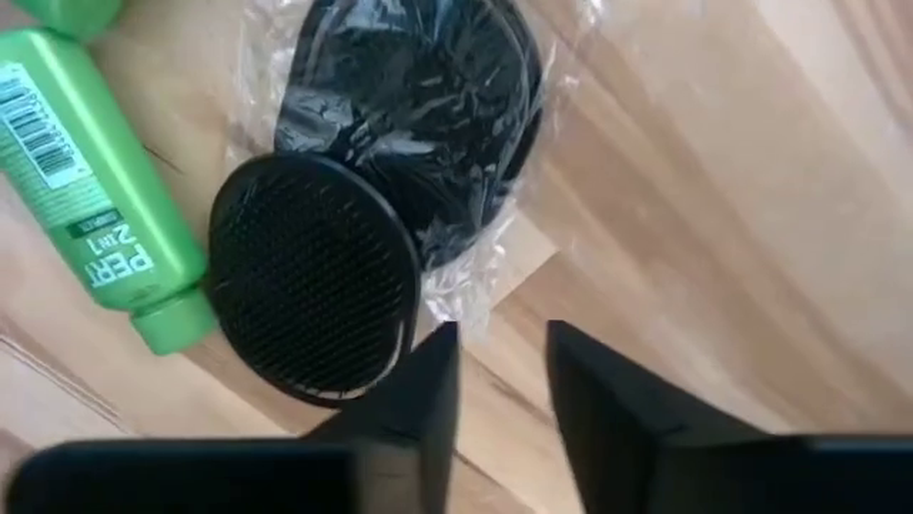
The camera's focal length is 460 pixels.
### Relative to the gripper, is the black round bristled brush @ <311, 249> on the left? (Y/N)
Y

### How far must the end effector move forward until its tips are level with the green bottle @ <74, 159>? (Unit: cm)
3.0

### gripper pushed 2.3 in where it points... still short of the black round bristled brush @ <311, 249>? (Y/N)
N

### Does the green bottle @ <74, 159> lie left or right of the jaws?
left

